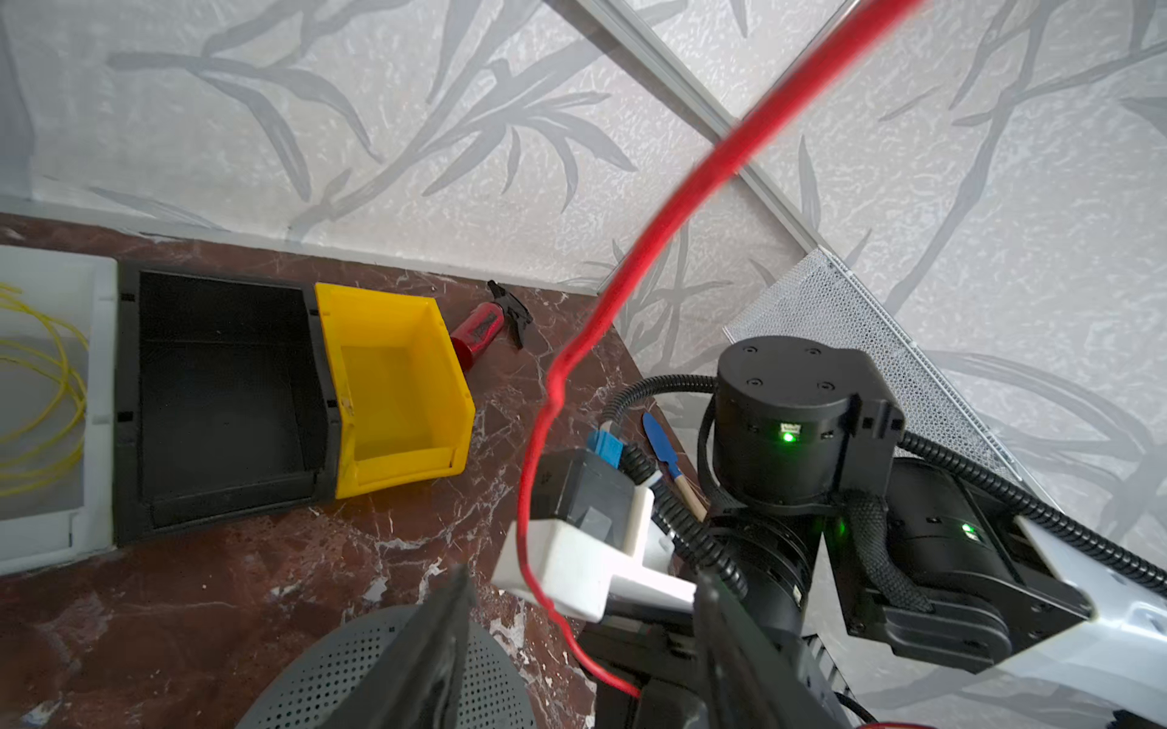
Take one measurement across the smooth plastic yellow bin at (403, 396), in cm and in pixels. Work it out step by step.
True size ≈ 18.3 cm
Opposite edges: (389, 293), (408, 481)
Size in the image = √((408 − 389)² + (481 − 293)²) = 189 px
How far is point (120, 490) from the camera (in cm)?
24.5
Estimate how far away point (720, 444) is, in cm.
19.6
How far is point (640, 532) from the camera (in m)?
0.143
